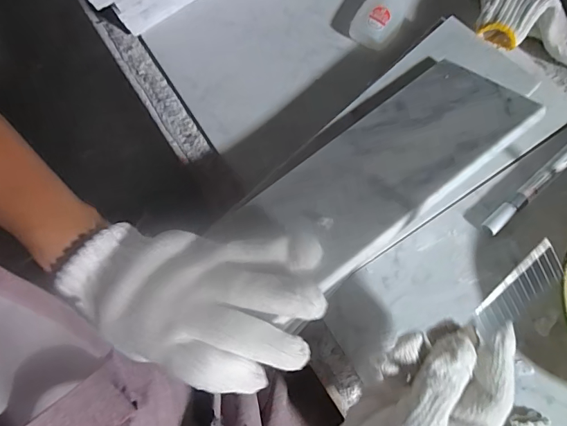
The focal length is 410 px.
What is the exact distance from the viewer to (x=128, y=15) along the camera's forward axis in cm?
45.7

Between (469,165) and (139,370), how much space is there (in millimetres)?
282

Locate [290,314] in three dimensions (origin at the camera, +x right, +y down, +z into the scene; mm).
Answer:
(5, 63, 254)

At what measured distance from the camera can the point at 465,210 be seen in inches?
13.96

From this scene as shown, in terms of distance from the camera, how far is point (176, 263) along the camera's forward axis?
0.909 ft

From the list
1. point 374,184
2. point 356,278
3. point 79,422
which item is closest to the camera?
point 79,422

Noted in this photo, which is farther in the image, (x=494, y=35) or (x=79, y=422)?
(x=494, y=35)

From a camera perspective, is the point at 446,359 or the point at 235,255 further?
the point at 235,255

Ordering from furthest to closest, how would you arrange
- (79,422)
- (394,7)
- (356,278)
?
(394,7)
(356,278)
(79,422)

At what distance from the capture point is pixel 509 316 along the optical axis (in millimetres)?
226

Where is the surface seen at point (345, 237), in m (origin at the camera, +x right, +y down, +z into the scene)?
(0.043, 0.017, 0.278)

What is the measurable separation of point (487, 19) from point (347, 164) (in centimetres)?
19.7

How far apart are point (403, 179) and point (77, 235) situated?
0.751 feet

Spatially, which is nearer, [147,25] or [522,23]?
[522,23]

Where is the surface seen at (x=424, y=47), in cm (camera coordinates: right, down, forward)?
(13.0, -15.1, 36.8)

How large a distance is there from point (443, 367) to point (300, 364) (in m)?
0.086

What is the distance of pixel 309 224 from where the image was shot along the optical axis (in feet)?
0.964

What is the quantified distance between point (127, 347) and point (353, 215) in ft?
0.542

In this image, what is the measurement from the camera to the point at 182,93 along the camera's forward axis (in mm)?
440

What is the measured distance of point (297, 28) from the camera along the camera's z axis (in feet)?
1.445

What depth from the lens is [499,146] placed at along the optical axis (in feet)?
0.910

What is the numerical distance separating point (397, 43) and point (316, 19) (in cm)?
9.1

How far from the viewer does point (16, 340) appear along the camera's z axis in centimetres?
23.7
